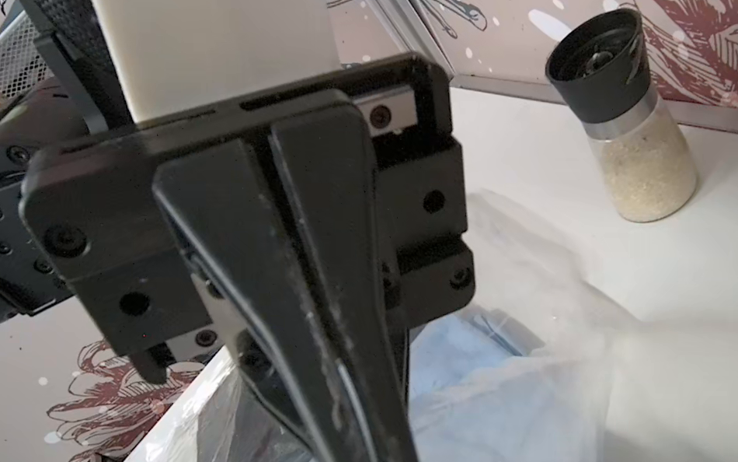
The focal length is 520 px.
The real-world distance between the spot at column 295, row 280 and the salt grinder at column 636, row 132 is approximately 31.0 centimetres.
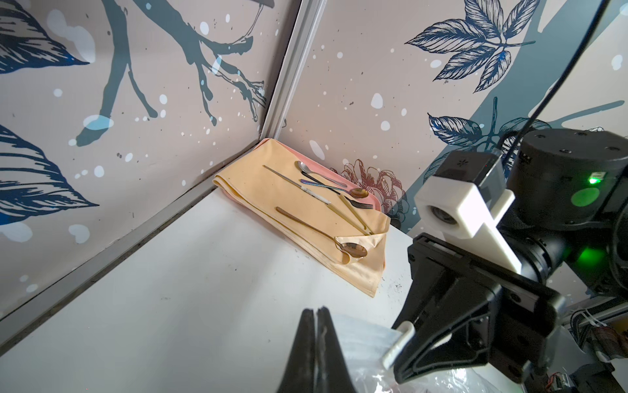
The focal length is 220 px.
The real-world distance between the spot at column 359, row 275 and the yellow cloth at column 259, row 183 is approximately 28.0 centimetres.
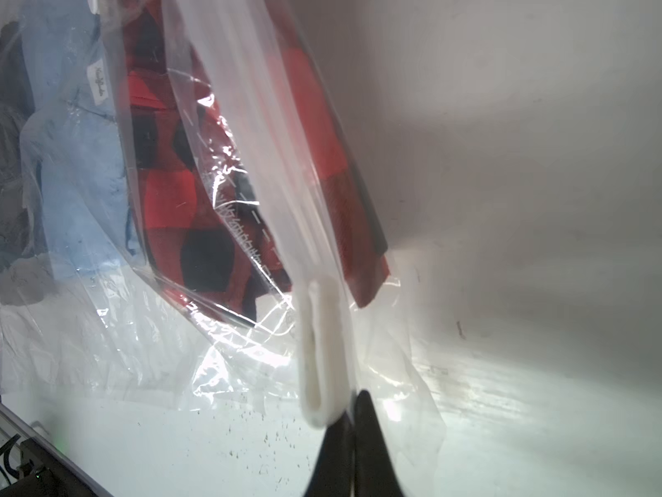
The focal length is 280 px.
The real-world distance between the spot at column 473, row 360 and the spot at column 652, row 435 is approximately 6.4 centimetres.
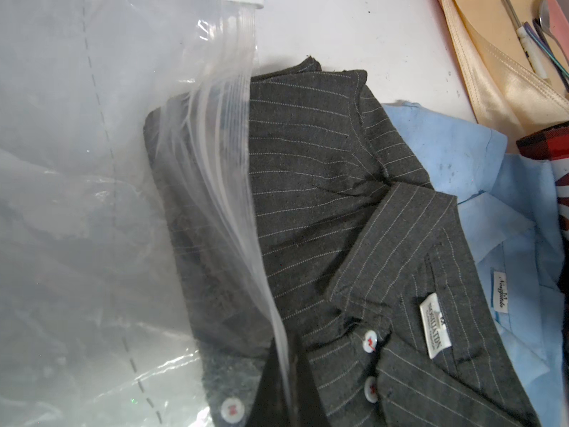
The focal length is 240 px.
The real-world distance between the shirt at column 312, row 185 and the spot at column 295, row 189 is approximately 1.4 centimetres.
